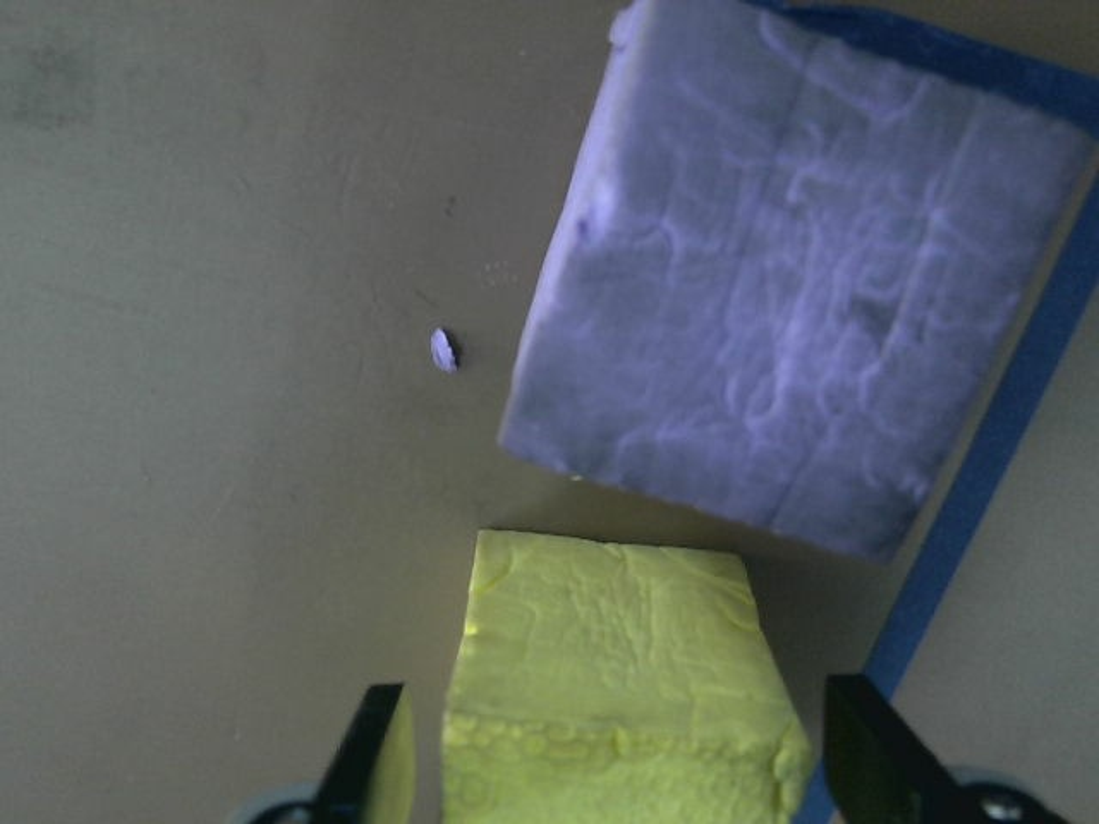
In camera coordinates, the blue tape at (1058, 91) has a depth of 148 millimetres.
